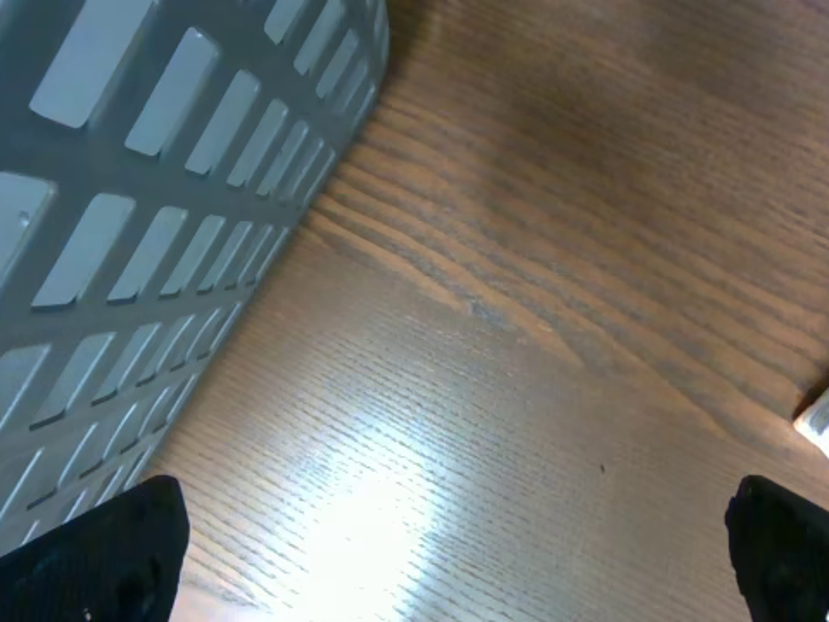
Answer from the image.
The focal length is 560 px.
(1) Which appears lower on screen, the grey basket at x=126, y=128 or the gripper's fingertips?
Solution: The gripper's fingertips.
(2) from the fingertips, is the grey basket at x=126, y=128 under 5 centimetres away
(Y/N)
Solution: N.
